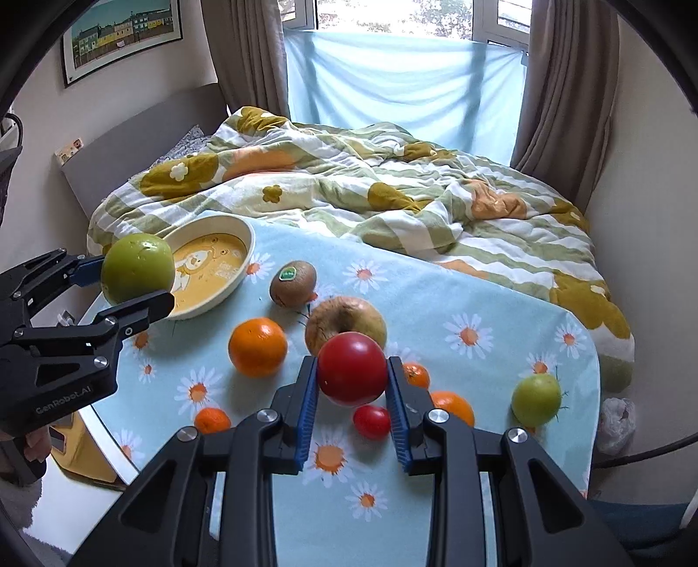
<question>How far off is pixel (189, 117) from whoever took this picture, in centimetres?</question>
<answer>106.3 centimetres</answer>
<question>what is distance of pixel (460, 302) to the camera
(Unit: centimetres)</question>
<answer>30.6 centimetres</answer>
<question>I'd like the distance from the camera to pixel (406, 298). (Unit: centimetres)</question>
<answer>31.3 centimetres</answer>
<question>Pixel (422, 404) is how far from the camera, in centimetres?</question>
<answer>8.6 centimetres</answer>
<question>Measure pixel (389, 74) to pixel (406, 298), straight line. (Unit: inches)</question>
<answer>54.7 inches</answer>
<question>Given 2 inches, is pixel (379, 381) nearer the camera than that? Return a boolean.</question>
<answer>False</answer>
